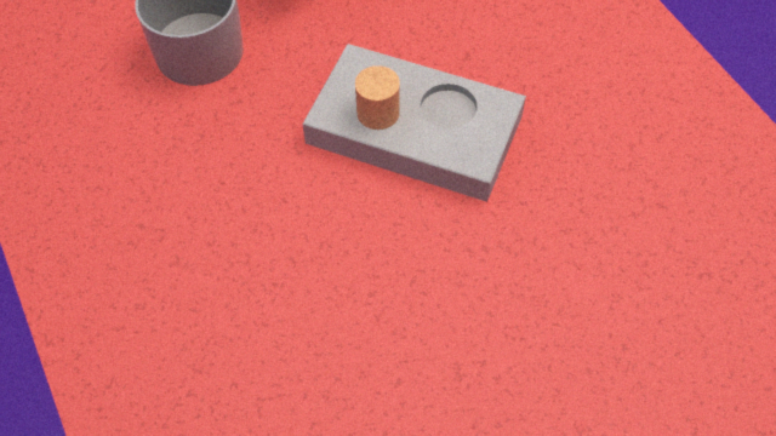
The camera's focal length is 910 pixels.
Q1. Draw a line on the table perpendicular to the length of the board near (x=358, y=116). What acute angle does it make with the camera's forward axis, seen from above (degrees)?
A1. 22°

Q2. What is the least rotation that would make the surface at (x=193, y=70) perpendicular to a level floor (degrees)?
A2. 3°

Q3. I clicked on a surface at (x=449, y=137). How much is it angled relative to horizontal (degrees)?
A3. 0°

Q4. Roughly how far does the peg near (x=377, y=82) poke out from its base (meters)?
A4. 0.019 metres

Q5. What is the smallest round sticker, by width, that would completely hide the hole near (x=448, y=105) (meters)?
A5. 0.024 metres

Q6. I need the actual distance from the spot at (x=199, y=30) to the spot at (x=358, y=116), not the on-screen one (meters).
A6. 0.096 metres

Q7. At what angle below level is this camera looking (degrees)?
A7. 58°

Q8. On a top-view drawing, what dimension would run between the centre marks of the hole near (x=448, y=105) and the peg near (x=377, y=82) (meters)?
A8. 0.030 metres

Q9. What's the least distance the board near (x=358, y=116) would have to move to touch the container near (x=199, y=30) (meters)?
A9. 0.046 metres

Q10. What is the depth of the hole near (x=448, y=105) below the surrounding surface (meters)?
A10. 0.004 metres

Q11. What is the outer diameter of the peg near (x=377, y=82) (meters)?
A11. 0.018 metres

